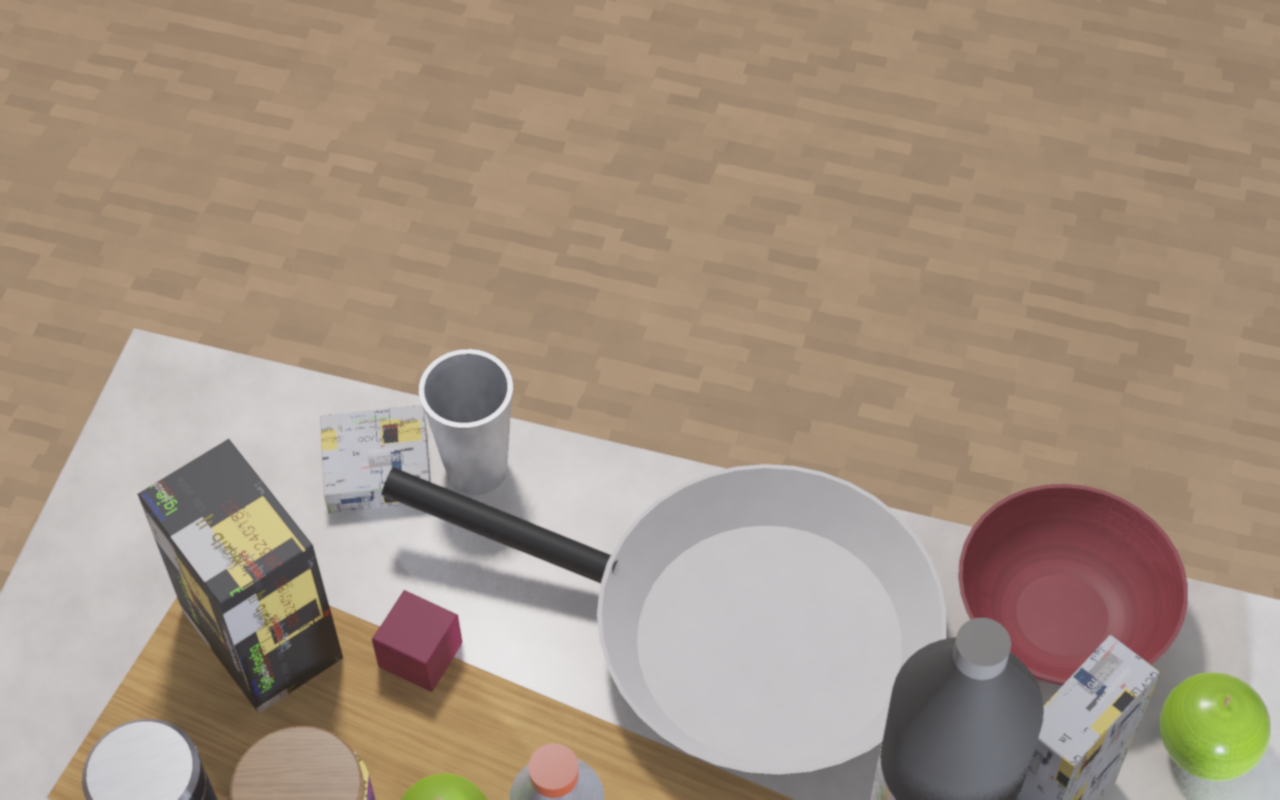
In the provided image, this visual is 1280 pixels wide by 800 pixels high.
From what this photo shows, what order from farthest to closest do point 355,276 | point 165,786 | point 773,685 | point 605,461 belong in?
point 355,276 > point 605,461 > point 773,685 > point 165,786

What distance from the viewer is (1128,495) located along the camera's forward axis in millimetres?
2630

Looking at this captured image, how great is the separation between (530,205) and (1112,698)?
164.6cm

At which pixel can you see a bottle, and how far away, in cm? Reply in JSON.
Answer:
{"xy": [960, 720], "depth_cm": 123.7}

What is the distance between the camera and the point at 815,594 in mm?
1578

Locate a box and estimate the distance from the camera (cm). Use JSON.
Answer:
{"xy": [1090, 726], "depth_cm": 134.3}

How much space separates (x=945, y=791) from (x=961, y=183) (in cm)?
171.3

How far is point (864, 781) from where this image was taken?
1.503m

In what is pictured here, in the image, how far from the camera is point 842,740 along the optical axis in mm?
1515

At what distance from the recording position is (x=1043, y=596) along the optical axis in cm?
157.5

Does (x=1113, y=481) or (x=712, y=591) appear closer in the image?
(x=712, y=591)

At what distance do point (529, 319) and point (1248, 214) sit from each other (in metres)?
0.938

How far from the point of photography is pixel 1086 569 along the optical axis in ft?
5.201

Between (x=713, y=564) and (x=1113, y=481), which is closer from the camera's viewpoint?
(x=713, y=564)

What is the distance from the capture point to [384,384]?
2729mm

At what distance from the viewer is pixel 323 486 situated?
160.6 centimetres

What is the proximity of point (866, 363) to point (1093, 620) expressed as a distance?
119.2 centimetres

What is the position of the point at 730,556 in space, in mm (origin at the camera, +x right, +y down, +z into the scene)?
(65, 113, 1596)

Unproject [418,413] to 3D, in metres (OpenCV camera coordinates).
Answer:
(-0.164, 0.010, 1.639)
